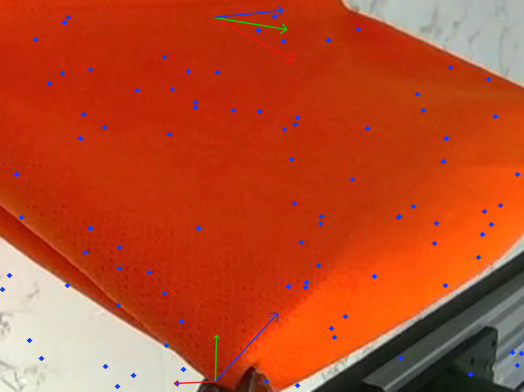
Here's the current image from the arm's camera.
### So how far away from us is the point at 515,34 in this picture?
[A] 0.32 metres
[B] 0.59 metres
[B] 0.59 metres

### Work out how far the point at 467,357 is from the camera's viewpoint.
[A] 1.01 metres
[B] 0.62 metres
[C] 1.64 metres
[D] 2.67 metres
[B] 0.62 metres

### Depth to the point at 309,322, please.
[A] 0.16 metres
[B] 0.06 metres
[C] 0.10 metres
[A] 0.16 metres

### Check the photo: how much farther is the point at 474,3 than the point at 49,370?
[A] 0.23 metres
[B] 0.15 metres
[A] 0.23 metres

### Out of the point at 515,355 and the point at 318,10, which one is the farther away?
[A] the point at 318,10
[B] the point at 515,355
[B] the point at 515,355

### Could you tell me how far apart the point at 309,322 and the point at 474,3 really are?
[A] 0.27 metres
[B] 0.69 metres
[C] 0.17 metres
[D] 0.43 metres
[D] 0.43 metres

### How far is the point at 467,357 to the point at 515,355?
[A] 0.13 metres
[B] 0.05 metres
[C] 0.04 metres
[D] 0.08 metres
[A] 0.13 metres

